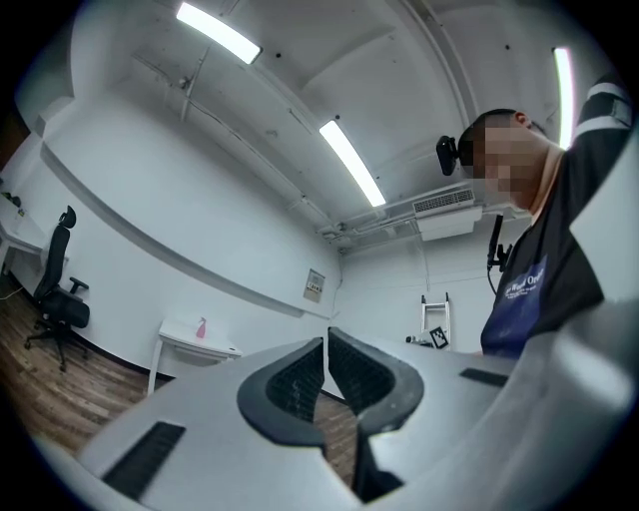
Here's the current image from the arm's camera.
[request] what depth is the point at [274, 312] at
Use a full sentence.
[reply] The estimated depth of the point at [274, 312] from the camera is 2.26 meters.
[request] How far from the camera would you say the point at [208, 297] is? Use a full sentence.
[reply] The point at [208, 297] lies at roughly 1.59 meters from the camera.
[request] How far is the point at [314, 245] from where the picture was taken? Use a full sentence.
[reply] The point at [314, 245] has a depth from the camera of 3.05 meters.
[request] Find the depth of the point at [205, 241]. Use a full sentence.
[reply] In this image, the depth of the point at [205, 241] is roughly 1.55 meters.
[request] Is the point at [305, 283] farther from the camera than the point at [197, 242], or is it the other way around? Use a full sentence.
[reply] Ranking the point at [305, 283] and the point at [197, 242] by depth, the farther comes out as the point at [305, 283].
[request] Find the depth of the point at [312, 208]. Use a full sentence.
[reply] The depth of the point at [312, 208] is 2.71 meters.
